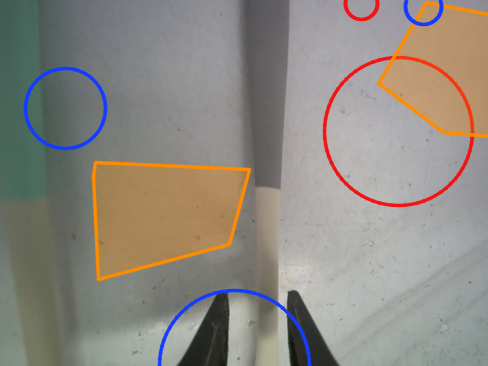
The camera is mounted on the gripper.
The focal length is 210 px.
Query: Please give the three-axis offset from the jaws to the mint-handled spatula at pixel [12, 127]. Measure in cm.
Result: left: 8.4 / up: 7.2 / forward: 1.0
